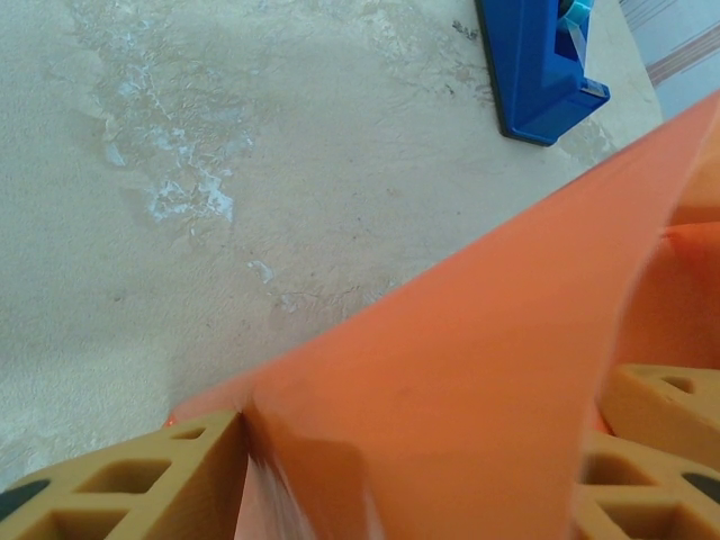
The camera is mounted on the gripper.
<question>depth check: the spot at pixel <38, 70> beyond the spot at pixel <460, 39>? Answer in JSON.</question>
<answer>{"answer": false}</answer>
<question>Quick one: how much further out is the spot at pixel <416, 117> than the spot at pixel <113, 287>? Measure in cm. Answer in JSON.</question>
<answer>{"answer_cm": 12}</answer>
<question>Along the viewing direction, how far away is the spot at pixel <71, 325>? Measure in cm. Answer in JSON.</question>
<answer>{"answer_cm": 19}</answer>
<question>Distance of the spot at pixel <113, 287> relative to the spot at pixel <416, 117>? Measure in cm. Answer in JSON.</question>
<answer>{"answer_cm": 23}</answer>
